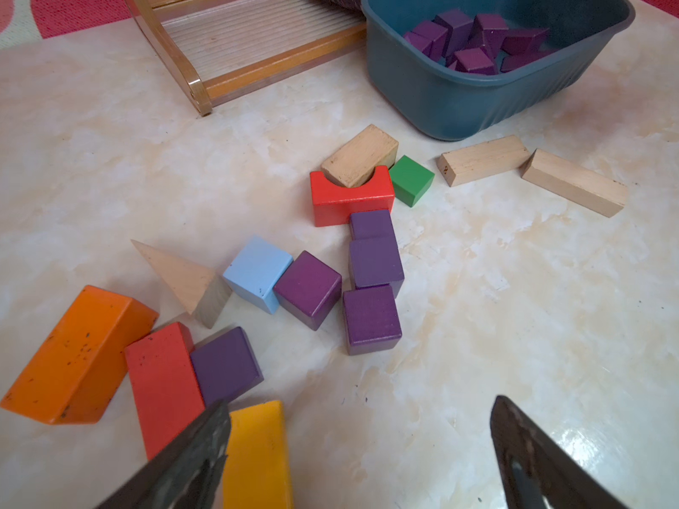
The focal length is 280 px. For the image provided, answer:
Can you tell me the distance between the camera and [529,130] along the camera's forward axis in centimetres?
26.7

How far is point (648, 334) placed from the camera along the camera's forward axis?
0.589 ft

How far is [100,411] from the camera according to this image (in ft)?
0.534

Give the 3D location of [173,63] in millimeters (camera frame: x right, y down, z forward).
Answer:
(-140, -153, 249)

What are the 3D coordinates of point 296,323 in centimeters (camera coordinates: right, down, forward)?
(-2.7, 4.1, 18.6)

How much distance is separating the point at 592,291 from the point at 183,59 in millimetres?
364

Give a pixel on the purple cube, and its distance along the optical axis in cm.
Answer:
(371, 317), 15.8 cm

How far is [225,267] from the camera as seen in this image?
20.5 centimetres

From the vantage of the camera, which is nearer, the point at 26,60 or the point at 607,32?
the point at 607,32

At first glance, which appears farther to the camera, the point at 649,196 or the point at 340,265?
the point at 649,196

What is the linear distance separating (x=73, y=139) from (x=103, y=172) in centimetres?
5.2

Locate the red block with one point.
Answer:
[161, 383]

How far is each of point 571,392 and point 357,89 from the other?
0.972 feet

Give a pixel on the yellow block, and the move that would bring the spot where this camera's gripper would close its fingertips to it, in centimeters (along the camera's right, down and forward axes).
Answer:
(256,449), offset (-4.6, 4.0, 4.7)

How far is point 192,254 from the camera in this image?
0.209 m

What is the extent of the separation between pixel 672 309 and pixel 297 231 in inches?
10.71

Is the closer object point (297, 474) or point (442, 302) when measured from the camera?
point (297, 474)

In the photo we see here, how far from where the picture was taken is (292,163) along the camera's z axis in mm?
247

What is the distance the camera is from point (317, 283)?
0.548ft

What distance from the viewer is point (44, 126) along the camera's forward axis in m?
0.266
